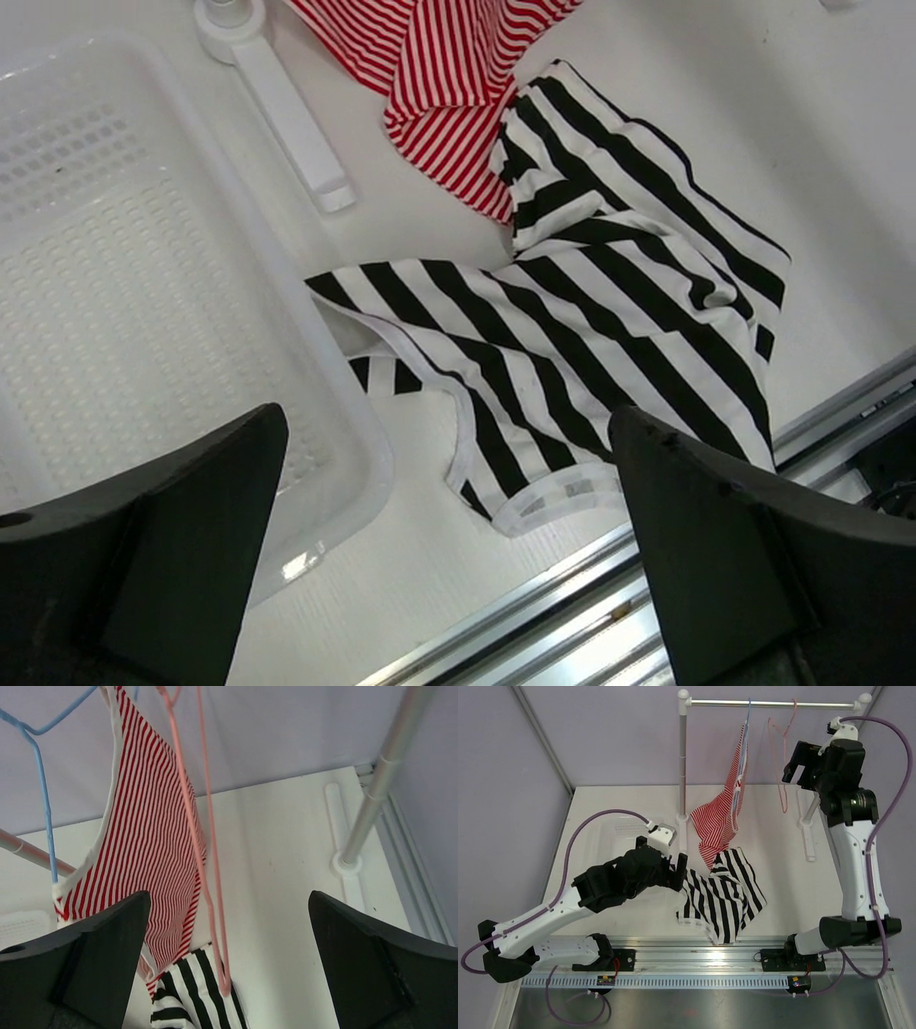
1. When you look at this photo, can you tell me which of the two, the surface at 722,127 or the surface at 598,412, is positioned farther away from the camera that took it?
It's the surface at 722,127.
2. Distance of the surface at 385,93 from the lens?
Maybe 46cm.
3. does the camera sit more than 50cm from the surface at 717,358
No.
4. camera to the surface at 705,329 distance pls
It's about 38cm away.
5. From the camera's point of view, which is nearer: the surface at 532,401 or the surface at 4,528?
The surface at 4,528 is the nearer one.
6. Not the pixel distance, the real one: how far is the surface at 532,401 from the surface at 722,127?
It's about 30cm.
